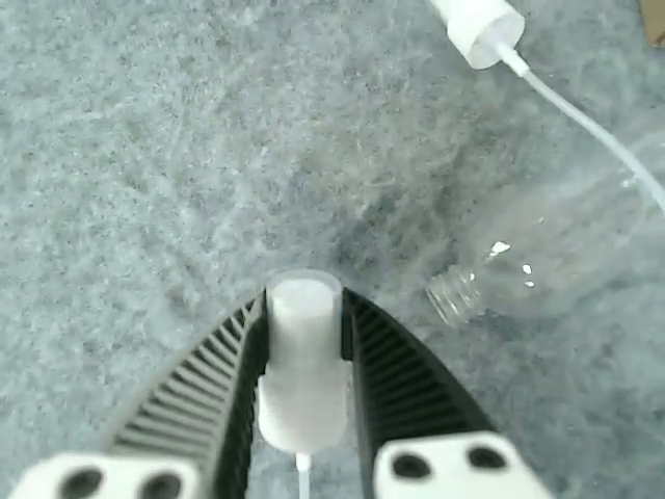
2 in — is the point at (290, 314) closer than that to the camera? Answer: nope
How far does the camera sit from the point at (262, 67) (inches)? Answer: Estimated at 7.4 in.
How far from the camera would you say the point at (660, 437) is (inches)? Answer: Around 6.2 in.
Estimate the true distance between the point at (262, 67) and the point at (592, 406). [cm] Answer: I get 17.4 cm.
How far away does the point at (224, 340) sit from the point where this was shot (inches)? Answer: 4.4 in from the camera.
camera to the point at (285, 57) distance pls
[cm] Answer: The camera is 18.6 cm from the point at (285, 57).
